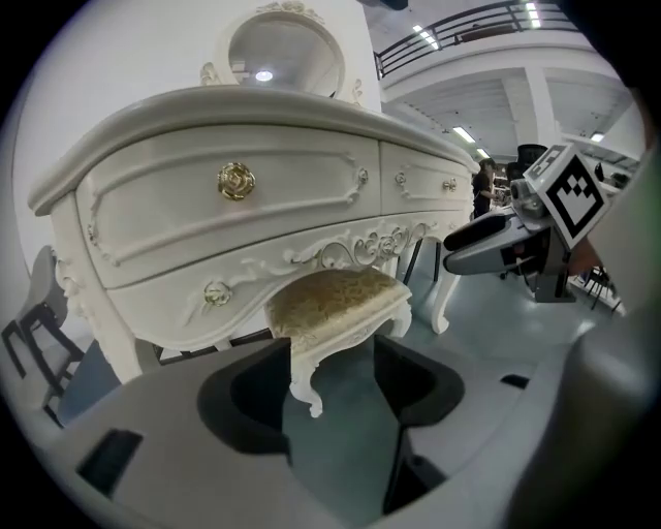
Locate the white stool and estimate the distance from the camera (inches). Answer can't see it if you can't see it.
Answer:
(335,310), 12.4 inches
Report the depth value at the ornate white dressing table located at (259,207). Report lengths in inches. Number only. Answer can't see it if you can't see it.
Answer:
5.5
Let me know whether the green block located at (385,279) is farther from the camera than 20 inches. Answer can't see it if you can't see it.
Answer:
can't see it
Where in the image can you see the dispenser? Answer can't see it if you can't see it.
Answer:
can't see it
